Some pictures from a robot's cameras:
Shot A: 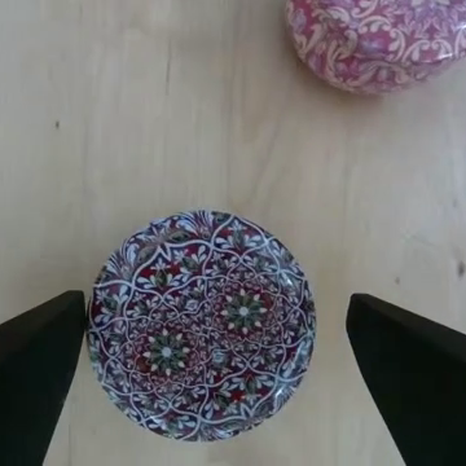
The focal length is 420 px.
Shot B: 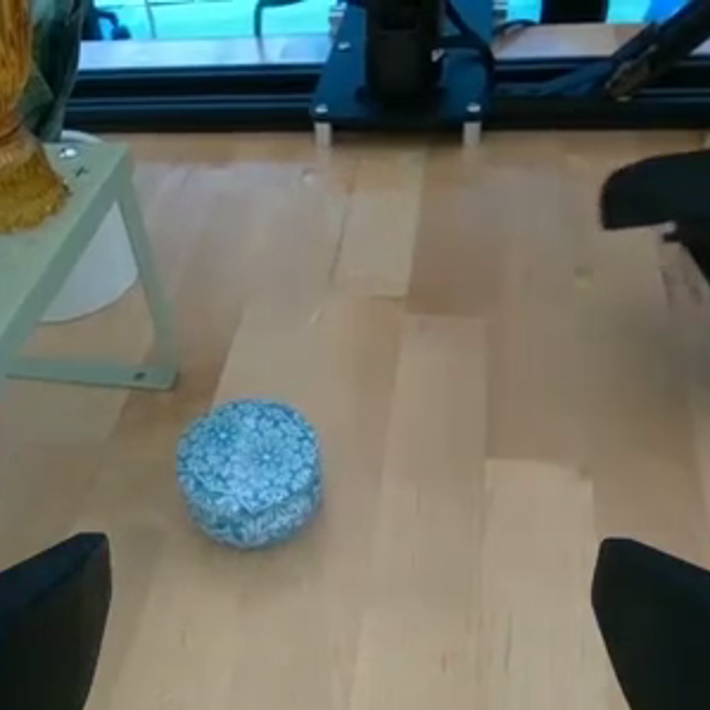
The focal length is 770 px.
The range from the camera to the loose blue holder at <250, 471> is 32 cm.
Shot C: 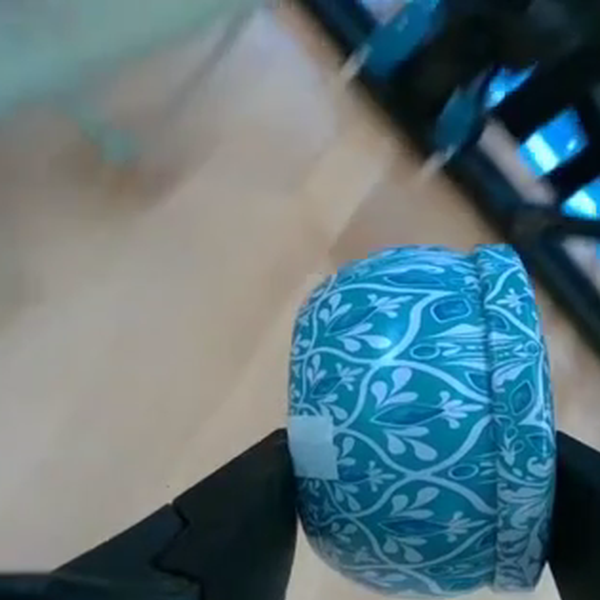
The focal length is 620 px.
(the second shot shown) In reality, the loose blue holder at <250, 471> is 6 cm wide.
